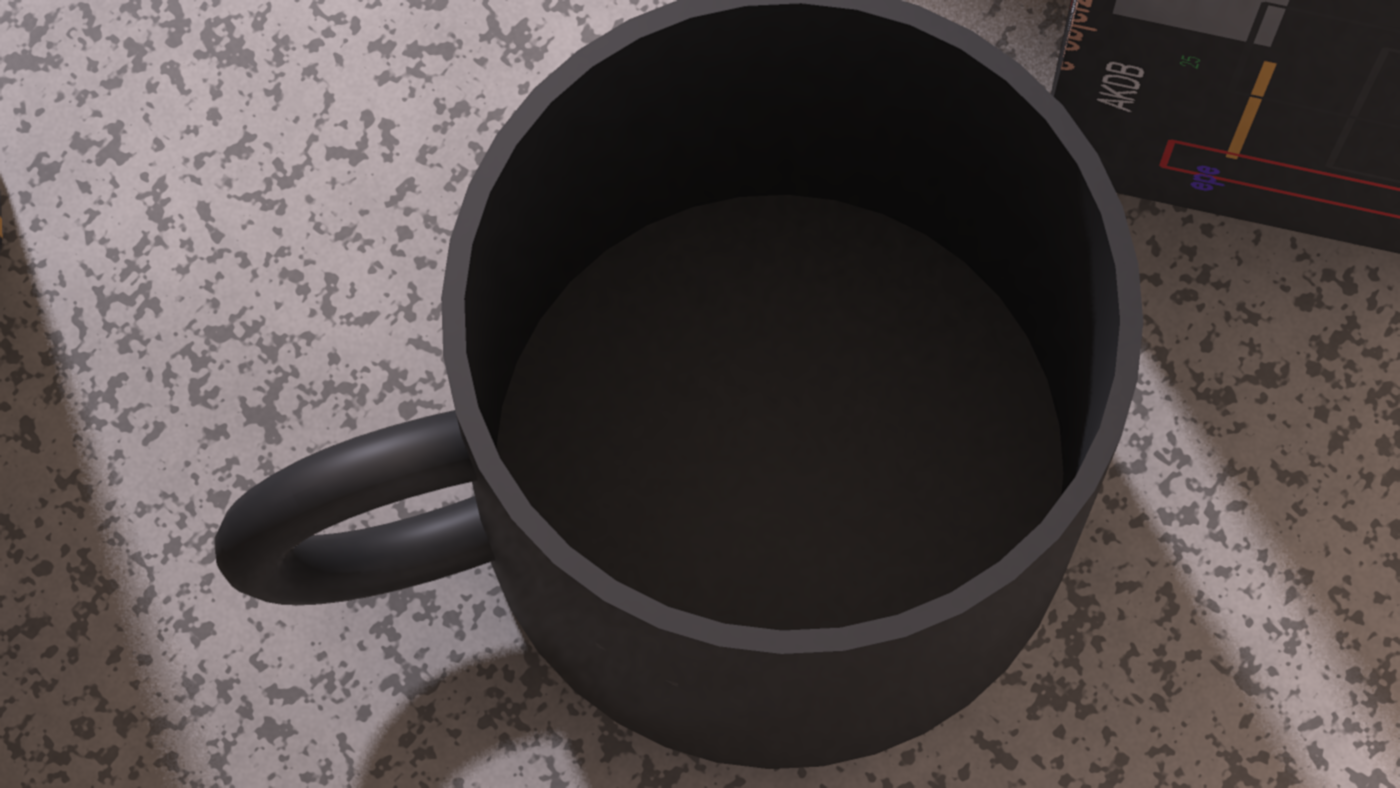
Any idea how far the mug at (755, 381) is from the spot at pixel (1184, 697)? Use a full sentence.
distance from the mug at (755, 381) to the spot at pixel (1184, 697) is roughly 3.1 inches
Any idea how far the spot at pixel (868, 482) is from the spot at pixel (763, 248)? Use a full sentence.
distance from the spot at pixel (868, 482) to the spot at pixel (763, 248) is roughly 1.6 inches
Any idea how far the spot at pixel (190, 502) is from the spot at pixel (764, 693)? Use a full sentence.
distance from the spot at pixel (190, 502) to the spot at pixel (764, 693) is roughly 4.3 inches
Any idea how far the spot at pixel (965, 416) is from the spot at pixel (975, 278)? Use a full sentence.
distance from the spot at pixel (965, 416) to the spot at pixel (975, 278) is roughly 0.9 inches
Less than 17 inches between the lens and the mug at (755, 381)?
No.
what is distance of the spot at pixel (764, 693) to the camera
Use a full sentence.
The spot at pixel (764, 693) has a depth from the camera of 19.8 inches.
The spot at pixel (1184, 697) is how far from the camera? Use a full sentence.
The depth at the spot at pixel (1184, 697) is 22.0 inches.
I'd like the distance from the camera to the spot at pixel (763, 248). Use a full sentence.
The spot at pixel (763, 248) sits 22.6 inches from the camera.
